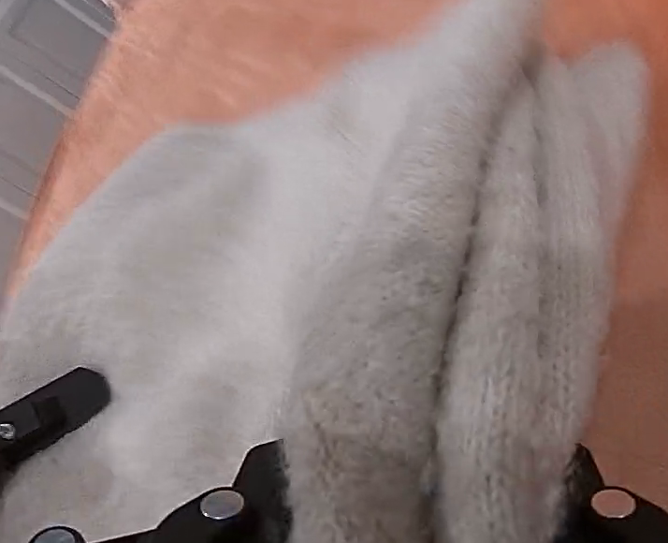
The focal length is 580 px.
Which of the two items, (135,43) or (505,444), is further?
(135,43)

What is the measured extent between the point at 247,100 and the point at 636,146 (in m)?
0.302

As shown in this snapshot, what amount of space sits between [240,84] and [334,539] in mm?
402

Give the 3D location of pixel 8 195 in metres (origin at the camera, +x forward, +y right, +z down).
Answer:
(1.416, -0.914, -0.198)

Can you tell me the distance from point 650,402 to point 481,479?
0.077m

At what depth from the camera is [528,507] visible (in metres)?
0.081

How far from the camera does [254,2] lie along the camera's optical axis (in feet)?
1.670

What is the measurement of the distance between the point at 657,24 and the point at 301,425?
190 mm

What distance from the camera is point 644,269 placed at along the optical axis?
5.89 inches

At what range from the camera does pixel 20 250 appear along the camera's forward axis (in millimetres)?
807

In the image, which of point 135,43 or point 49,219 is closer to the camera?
point 49,219

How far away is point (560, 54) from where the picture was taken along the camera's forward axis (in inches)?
8.13

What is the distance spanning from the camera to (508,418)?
0.292 ft

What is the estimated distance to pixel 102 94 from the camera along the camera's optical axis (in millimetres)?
851

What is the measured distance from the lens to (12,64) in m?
1.504

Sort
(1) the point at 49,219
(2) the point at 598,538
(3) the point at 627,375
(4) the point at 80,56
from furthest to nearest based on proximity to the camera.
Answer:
1. (4) the point at 80,56
2. (1) the point at 49,219
3. (3) the point at 627,375
4. (2) the point at 598,538

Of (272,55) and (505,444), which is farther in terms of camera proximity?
(272,55)

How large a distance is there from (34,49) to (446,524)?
6.361 ft

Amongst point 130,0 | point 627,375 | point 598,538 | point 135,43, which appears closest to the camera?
point 598,538

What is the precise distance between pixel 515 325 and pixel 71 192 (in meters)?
0.714

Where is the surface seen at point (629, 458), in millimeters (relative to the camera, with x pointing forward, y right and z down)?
(131, 76, 50)

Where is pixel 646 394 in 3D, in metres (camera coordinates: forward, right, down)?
(0.135, 0.082, 0.034)

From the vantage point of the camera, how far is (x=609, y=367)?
146 millimetres
